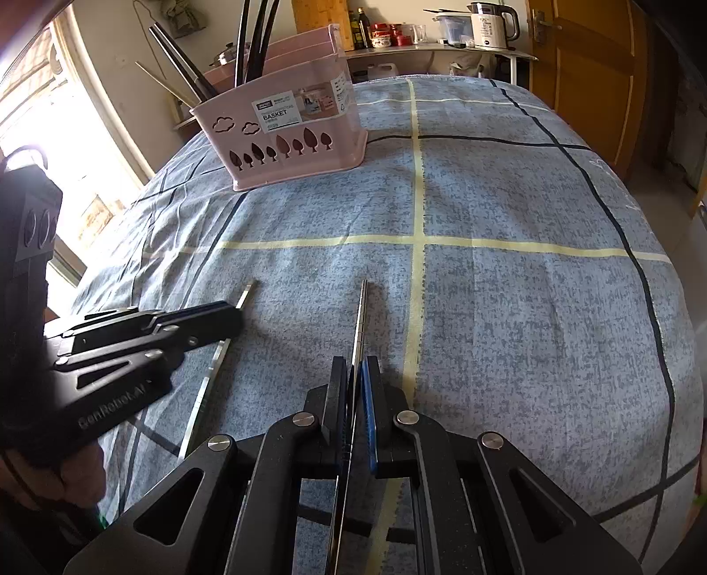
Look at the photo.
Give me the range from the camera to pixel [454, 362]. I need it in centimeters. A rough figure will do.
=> 12
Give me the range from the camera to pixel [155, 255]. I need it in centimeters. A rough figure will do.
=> 23
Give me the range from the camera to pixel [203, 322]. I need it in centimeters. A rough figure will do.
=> 13
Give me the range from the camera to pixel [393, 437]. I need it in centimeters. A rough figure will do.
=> 7
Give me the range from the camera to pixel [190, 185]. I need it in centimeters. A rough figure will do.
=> 31
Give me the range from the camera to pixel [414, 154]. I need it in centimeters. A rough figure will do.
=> 22
